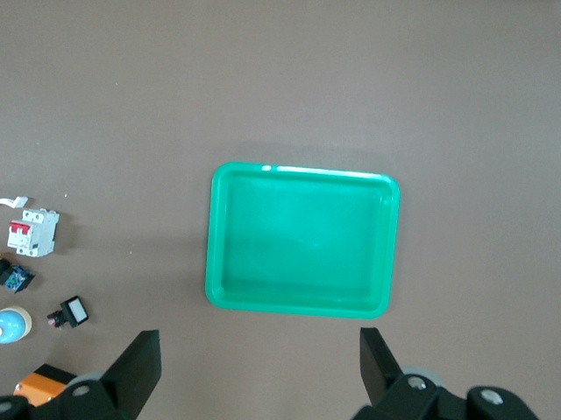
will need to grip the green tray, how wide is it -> 33.7 centimetres
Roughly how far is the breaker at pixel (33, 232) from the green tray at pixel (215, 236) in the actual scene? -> 30.3 centimetres
